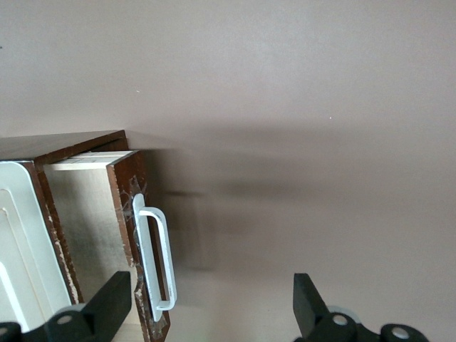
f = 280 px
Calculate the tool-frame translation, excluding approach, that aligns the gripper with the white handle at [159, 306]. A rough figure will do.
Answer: left: 95mm, then down: 187mm
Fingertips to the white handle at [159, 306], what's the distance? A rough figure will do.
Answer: 309mm
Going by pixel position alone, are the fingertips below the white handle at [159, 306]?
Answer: no
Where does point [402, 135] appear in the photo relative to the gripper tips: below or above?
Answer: above
